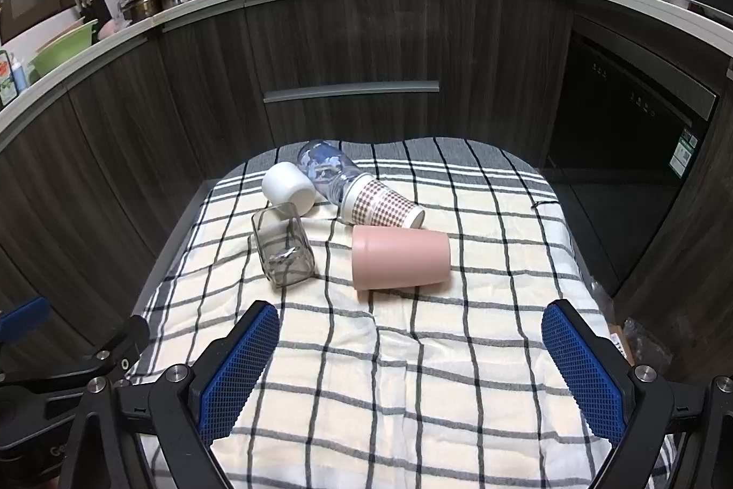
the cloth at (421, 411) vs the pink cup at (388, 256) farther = pink cup
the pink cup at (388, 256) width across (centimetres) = 6.5
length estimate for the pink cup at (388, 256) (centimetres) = 10.4
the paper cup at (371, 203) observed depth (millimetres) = 409
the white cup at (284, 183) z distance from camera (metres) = 0.438
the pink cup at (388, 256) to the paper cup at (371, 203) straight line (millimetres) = 92
